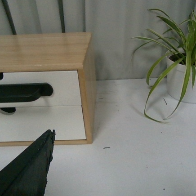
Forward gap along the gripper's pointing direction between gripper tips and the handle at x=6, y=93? Approximately 21.1cm.
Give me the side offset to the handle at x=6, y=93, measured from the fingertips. From here, 19.4cm left.
